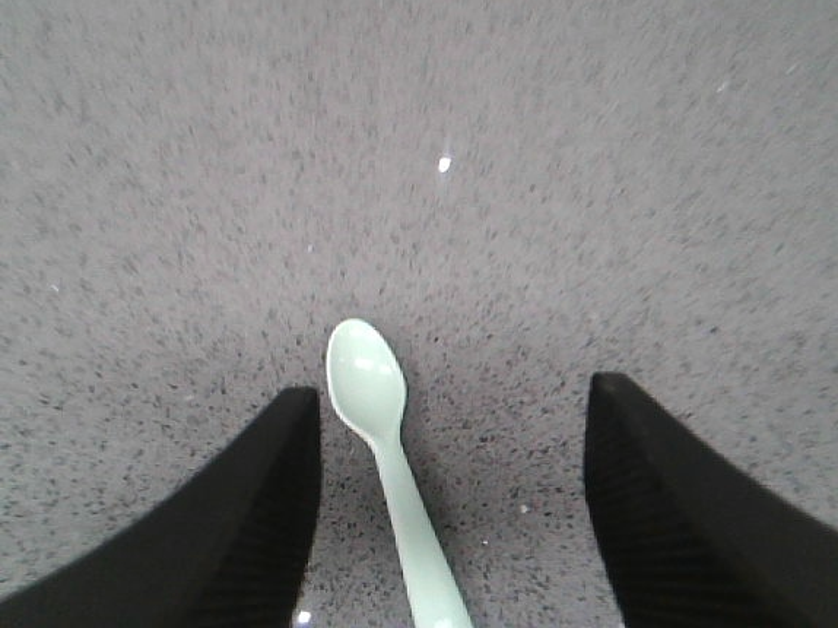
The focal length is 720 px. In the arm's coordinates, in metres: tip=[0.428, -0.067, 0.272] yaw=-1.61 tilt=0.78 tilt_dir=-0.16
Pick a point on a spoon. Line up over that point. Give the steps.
Spoon: at (365, 373)
Going straight down, the gripper lands at: (384, 503)
Offset right in the picture: about -0.010 m
Offset up in the picture: about 0.054 m
Picture right, in the arm's axes = (cos(yaw), sin(yaw)) = (cos(-1.61), sin(-1.61)) = (-0.039, -0.999)
Picture up, in the arm's axes = (-sin(yaw), cos(yaw)) = (0.999, -0.039)
Move = offset right * picture right + offset up * picture up = -0.010 * (-0.039, -0.999) + 0.054 * (0.999, -0.039) = (0.054, 0.008) m
Goal = tip + move = (0.428, -0.067) + (0.054, 0.008) = (0.482, -0.059) m
Length of the move = sqrt(0.054^2 + 0.008^2) = 0.055 m
Lined up before moving (within 0.02 m)? 0.055 >= 0.02, so no
